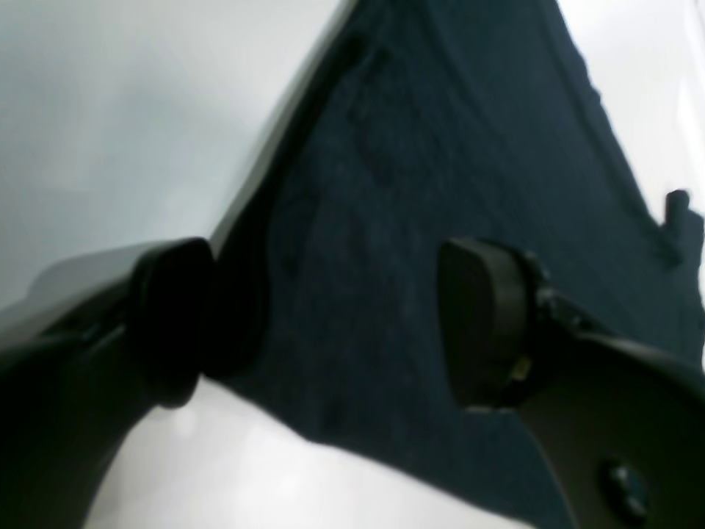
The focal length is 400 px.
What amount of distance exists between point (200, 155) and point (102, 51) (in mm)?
36

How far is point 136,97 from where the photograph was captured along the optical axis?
0.11 m

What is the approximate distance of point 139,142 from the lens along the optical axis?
0.364 ft

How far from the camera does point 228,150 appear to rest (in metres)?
0.13

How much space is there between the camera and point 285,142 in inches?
5.57

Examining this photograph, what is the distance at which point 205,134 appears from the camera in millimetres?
123

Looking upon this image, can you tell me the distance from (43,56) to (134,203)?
1.64 inches

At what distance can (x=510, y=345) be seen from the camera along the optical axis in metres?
0.08

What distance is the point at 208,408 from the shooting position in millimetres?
120

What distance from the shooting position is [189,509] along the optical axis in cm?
11.4

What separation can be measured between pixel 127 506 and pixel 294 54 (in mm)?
153

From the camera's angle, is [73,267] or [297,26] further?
[297,26]

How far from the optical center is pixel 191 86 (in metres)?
0.12

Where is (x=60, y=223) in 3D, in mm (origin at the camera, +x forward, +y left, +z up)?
(98, 75, 10)

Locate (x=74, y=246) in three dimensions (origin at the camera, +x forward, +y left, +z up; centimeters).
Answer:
(10.0, 7.2, 0.5)

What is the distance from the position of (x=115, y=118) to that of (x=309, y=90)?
69mm

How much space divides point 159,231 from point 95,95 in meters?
0.04

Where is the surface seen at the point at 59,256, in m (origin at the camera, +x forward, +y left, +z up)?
(0.098, 0.075, 0.002)

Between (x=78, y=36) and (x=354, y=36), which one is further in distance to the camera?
(x=354, y=36)

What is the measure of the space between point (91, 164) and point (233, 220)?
4.2 centimetres

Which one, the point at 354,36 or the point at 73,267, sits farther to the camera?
the point at 354,36
